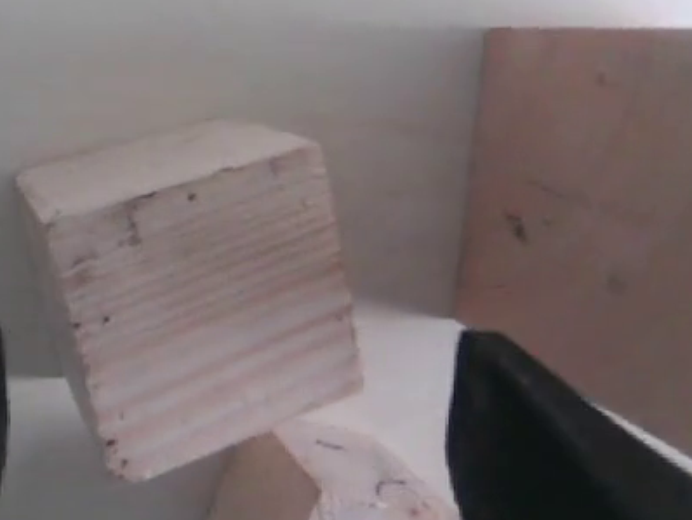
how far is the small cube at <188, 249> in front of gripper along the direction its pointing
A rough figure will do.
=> 3 centimetres.
